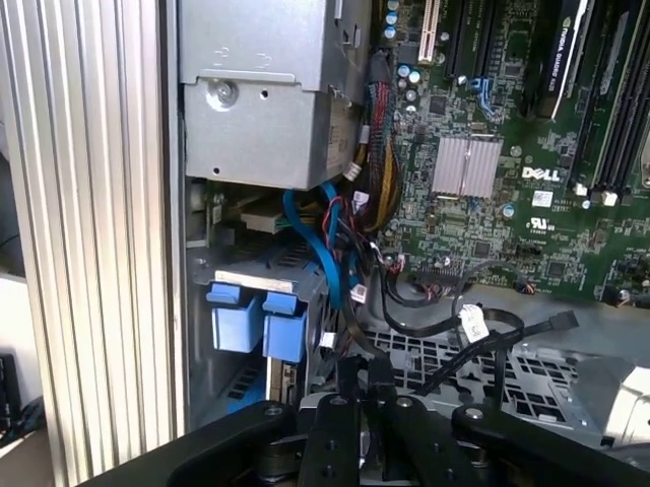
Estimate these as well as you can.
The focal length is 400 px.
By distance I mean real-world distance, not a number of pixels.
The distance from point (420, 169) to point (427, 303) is 109 millimeters.
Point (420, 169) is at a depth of 310 millimeters.
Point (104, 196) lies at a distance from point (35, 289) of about 156 millimeters.
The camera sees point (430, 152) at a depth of 305 millimeters.
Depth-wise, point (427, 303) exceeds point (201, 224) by 101 millimeters.
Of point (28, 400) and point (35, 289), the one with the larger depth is point (28, 400).
